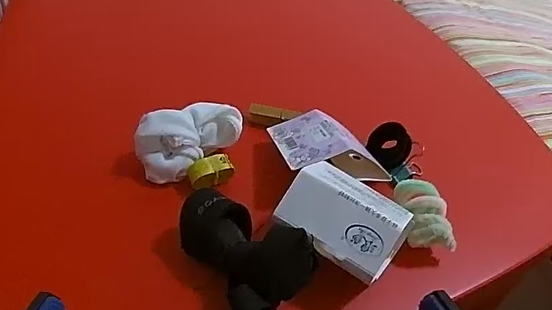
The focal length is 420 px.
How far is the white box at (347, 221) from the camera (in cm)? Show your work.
Actual span ≈ 6.6 cm
Edge pixels: (291, 186), (396, 252)
Span in the image = √((396 − 291)² + (252 − 186)²) = 124 px
Depth = focal length × actual span ÷ span in the image = 420 × 6.6 ÷ 124 = 22.4 cm
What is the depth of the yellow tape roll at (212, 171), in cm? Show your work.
Actual span ≈ 2.9 cm
Edge pixels: (189, 179), (232, 165)
Span in the image = √((232 − 189)² + (179 − 165)²) = 45 px
Depth = focal length × actual span ÷ span in the image = 420 × 2.9 ÷ 45 = 27.1 cm
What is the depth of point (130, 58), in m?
0.38
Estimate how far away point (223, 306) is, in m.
0.22
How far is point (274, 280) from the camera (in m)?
0.20
